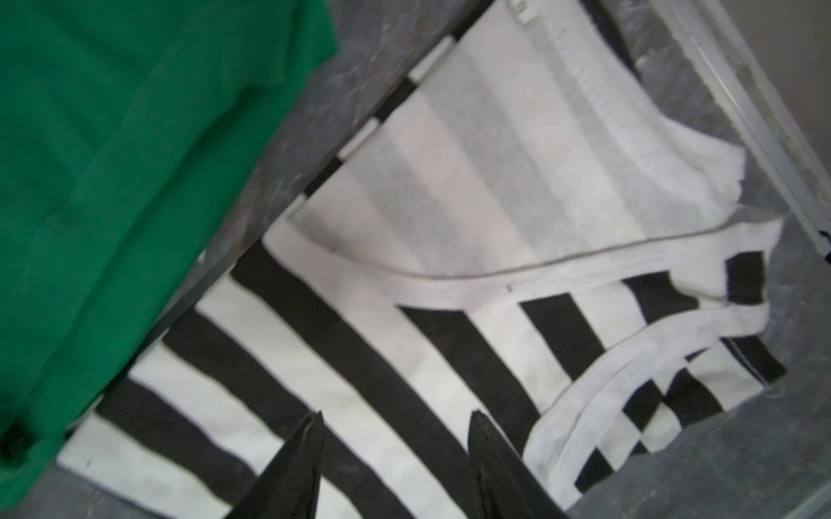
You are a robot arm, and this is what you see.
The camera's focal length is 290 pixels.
- Which direction along each gripper axis, and how far, to get the fingertips on the cloth @ column 148, row 96 (inches)? Round it. Say it as you would aloud.
- Left three inches, up four inches, forward two inches.
- Exercise: find the lateral displacement from the fingertips to the wide-striped garment @ column 515, row 262. I need it in inches. Round it. Say it as you would aloud.
- Right two inches.
- Give the along-axis distance from the fingertip plane to the wide-striped garment @ column 515, row 262. I need it in inches. Round it. Say it as you would aloud.
- Two inches.
